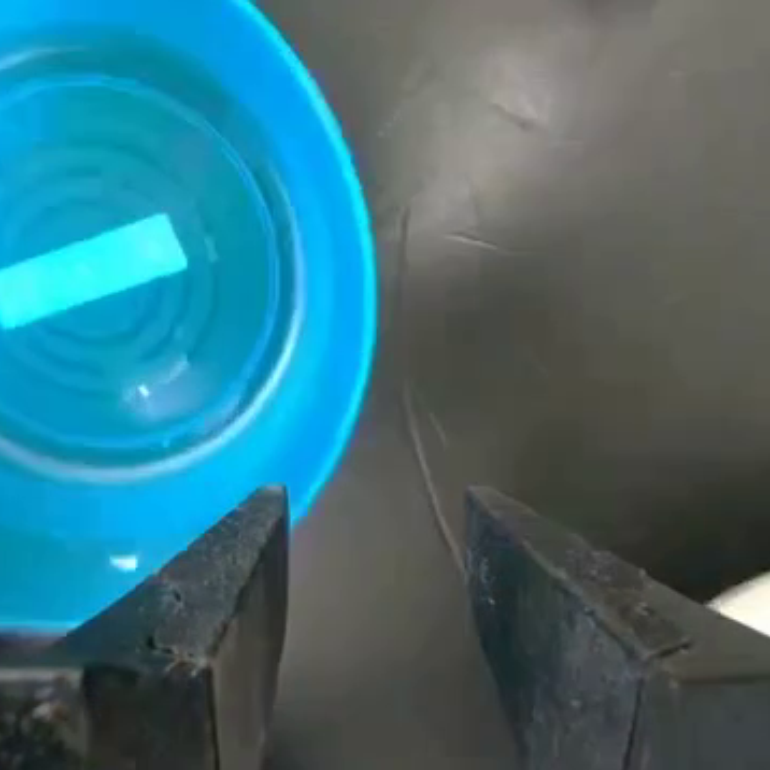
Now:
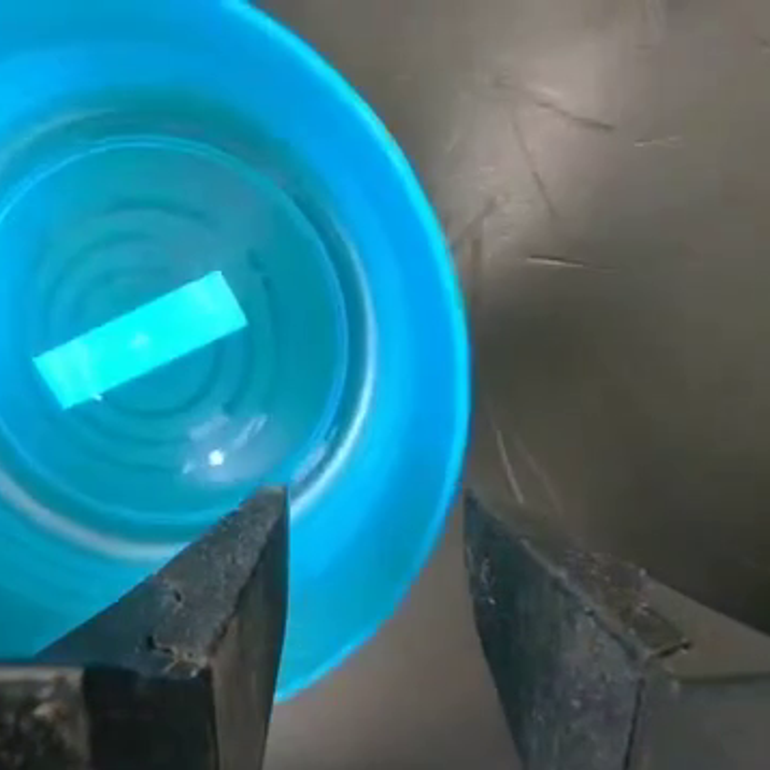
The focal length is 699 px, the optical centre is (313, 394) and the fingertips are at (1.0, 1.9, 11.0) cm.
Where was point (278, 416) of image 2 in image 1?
[208, 356]
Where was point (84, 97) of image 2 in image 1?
[50, 34]
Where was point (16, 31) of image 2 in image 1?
out of view
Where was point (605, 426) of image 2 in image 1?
[506, 401]
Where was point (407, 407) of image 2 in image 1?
[321, 360]
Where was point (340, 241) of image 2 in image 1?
[280, 200]
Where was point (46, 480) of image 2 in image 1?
out of view
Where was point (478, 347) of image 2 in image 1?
[390, 313]
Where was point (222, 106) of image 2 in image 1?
[179, 61]
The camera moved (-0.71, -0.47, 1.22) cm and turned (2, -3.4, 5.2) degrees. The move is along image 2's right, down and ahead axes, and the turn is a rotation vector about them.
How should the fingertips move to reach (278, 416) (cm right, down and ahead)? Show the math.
Same point in image 1: (208, 356)
Lens distortion: small
With the camera's turn undone = (208, 356) rotated by (-2, 3.4, -5.2) degrees = (248, 388)
Parallax in x = 248 - 278 = -30 px
Pixels from centre = 248 - 313 = -65 px
Depth = (focal length * move right - pixels from centre * move ahead) / parallax = (699 * (-0.71) - (-65) * 1.22) / (-30) = (-496.29 - (-79.3)) / (-30) = -416.99 / (-30) = 13.9 cm
Right of the camera = (x - centre x) * depth / focal length = (278 - 313) * 13.9 / 699 = -0.7 cm
Down from the camera = (y - centre y) * depth / focal length = (416 - 394) * 13.9 / 699 = 0.4 cm
Offset = (right, down, depth) - fingertips = (-0.7, 0.4, 13.9) - (1.0, 1.9, 11.0) = (-1.7, -1.5, 2.9) cm
Between the fingers? no
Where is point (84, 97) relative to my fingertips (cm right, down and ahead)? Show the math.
Same point in image 1: (50, 34)
Lens distortion: small, but the point shifts too little to triangulate reliably
Depth by eye ~ 12.6 cm
Right of the camera = (x - centre x) * depth / focal length = (84 - 313) * 12.6 / 699 = -4.1 cm
Down from the camera = (y - centre y) * depth / focal length = (97 - 394) * 12.6 / 699 = -5.4 cm
Offset = (right, down, depth) - fingertips = (-4.1, -5.4, 12.6) - (1.0, 1.9, 11.0) = (-5.1, -7.3, 1.6) cm
Between the fingers? no
